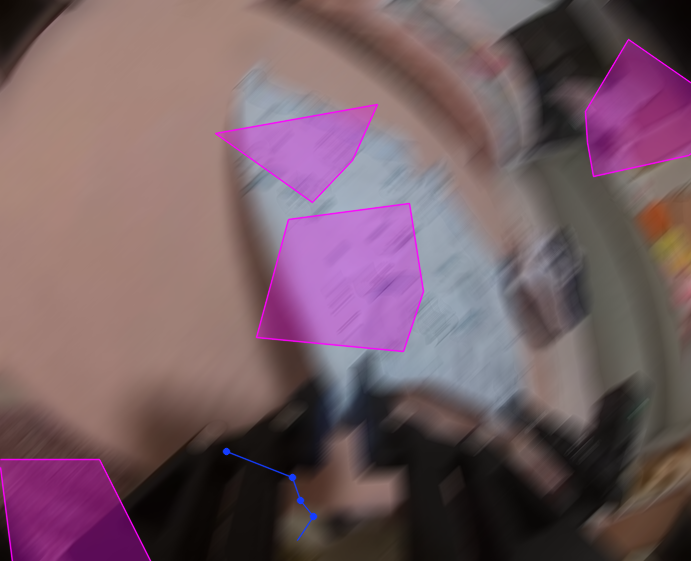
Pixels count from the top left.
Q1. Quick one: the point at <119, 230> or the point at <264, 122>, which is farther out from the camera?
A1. point at <264, 122>

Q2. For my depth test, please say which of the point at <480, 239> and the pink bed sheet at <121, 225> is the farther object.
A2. point at <480, 239>

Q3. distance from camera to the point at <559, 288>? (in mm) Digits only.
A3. 402

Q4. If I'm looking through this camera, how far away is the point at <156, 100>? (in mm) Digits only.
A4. 162

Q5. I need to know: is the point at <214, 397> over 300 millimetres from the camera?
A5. no

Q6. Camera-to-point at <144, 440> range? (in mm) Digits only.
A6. 101

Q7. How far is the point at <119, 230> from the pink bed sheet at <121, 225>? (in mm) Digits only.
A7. 4

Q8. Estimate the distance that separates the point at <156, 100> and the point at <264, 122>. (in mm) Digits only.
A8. 121

